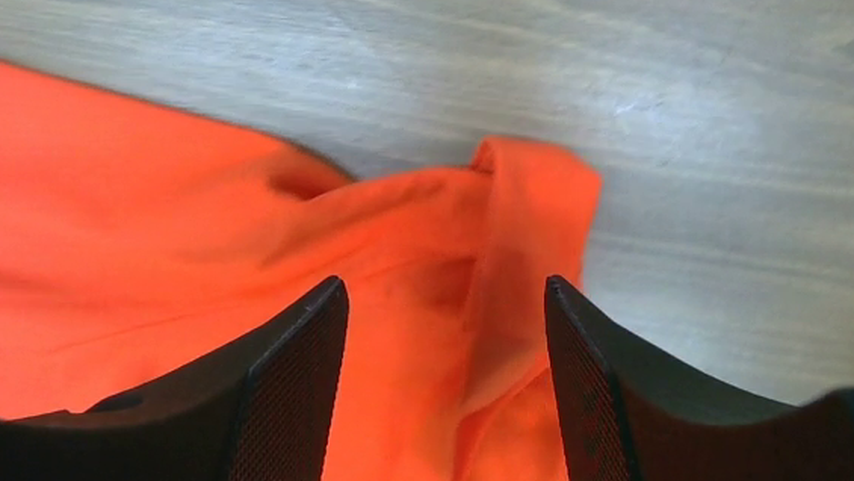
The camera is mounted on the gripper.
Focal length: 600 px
**Question:** Along the direction of approach, how far does the fabric at pixel (148,230) lie ahead of the tips?
**Answer:** 2 inches

**Question:** Relative to where the hand is now, is the fabric at pixel (148,230) left or right?
**Answer:** Left

